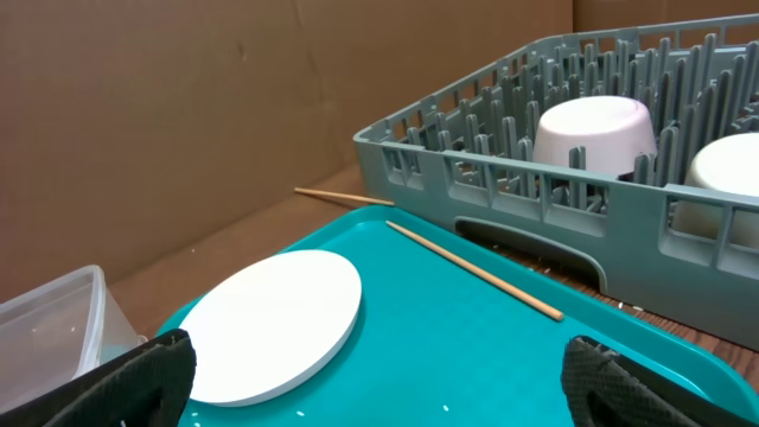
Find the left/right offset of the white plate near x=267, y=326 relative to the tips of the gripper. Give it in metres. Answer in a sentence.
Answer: The lateral shift required before the jaws line up with the white plate near x=267, y=326 is 0.107 metres to the left.
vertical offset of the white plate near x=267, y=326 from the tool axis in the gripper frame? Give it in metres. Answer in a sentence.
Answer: The TCP, moving up or down in the gripper frame to center on the white plate near x=267, y=326, needs to go 0.183 metres down.
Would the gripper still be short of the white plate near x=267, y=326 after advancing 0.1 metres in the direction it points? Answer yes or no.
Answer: yes
